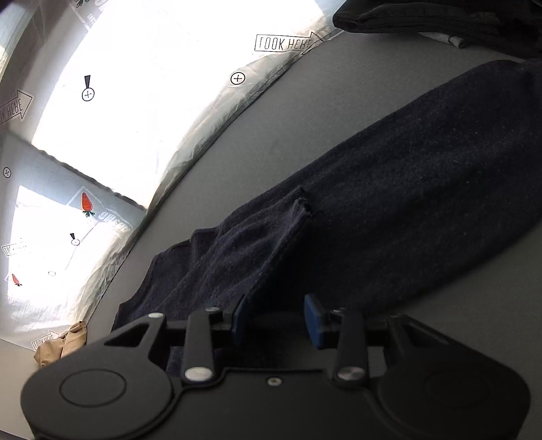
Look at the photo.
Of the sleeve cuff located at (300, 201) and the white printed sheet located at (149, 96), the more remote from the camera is the white printed sheet.
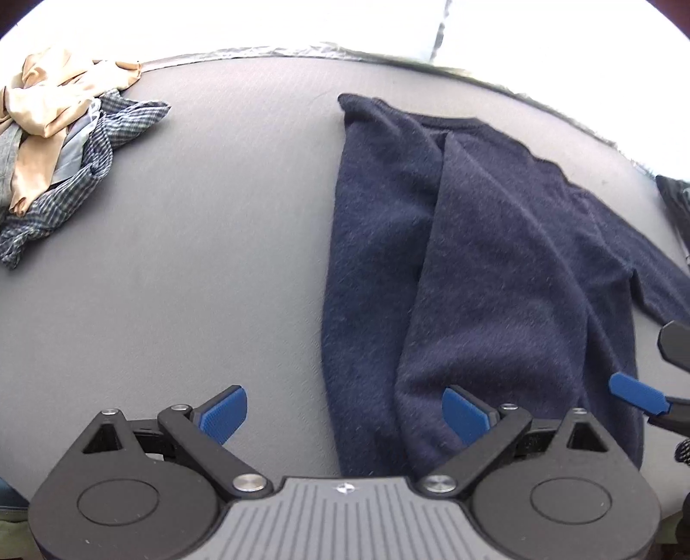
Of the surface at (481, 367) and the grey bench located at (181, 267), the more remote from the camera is the grey bench located at (181, 267).
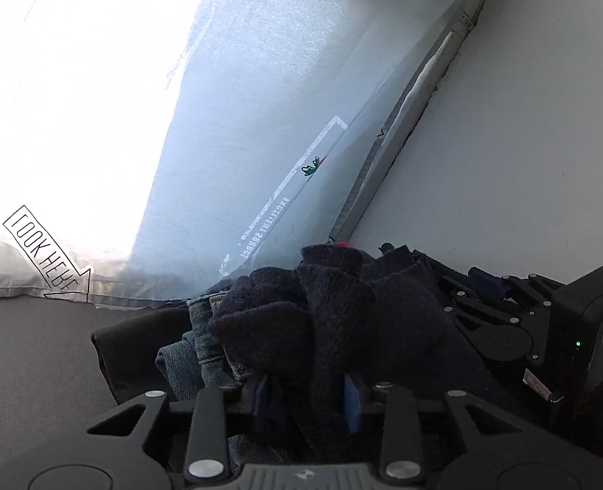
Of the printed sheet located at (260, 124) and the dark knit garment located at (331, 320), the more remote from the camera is the printed sheet.
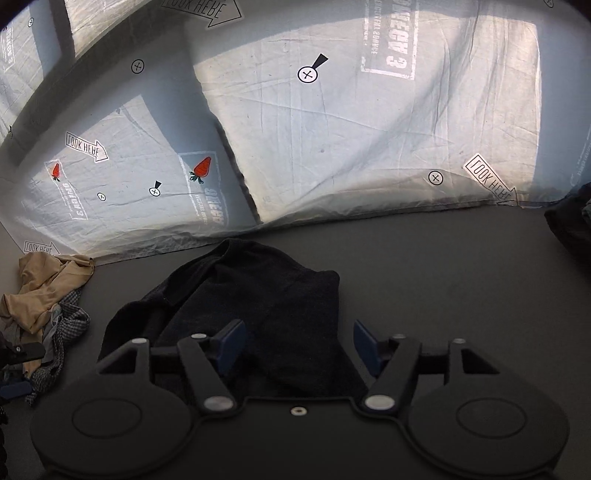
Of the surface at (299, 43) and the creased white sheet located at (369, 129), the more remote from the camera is the creased white sheet located at (369, 129).
